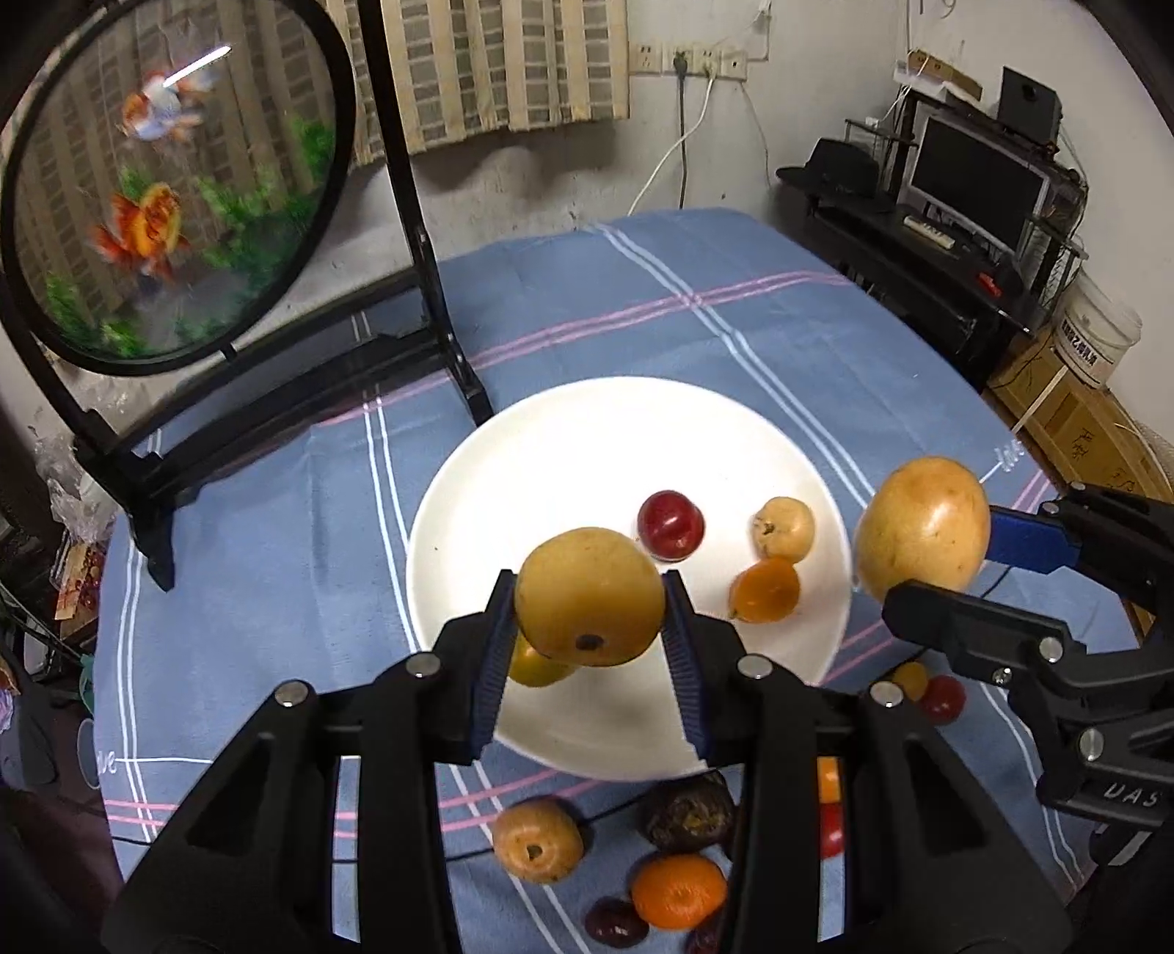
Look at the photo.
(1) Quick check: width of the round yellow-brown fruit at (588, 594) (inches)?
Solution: 1.4 inches
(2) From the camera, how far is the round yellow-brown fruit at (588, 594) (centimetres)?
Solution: 10.0 centimetres
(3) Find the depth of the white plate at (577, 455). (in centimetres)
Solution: 30.8 centimetres
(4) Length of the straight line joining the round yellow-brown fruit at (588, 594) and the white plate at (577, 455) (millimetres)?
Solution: 211 millimetres
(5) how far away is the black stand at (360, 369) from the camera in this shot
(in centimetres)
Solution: 33.5 centimetres
